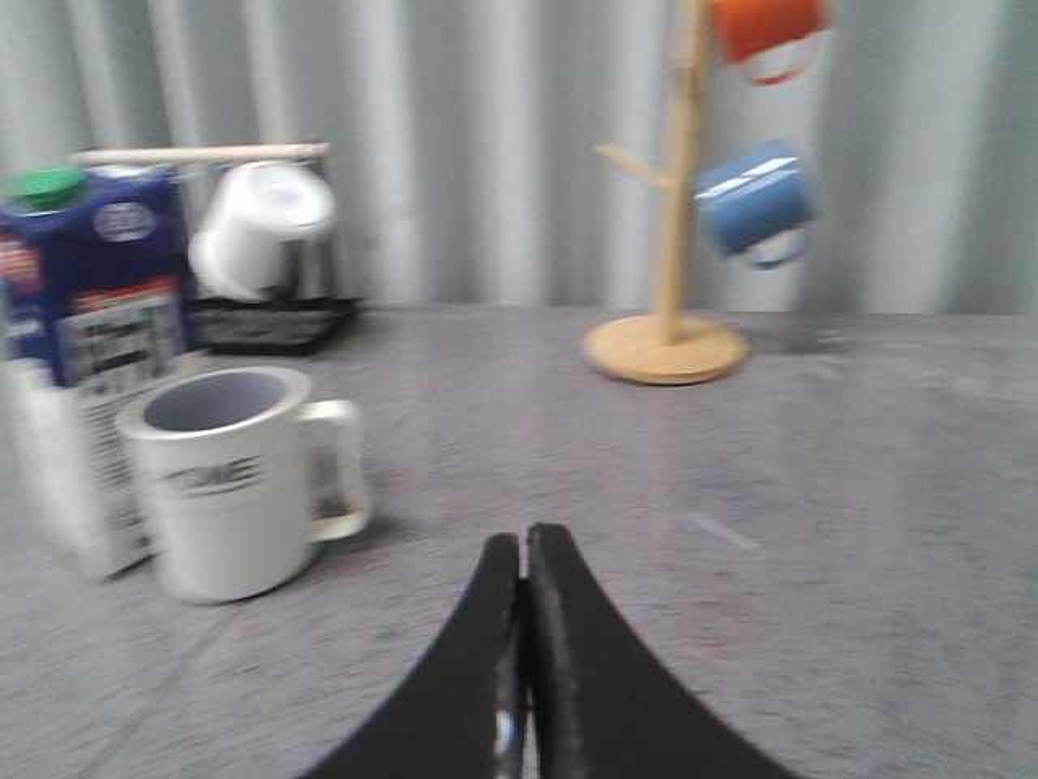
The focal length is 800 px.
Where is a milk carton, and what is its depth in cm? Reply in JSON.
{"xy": [94, 276], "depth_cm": 38.9}
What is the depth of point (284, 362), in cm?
71.1
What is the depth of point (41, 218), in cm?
37.3
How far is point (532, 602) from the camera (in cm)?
9.5
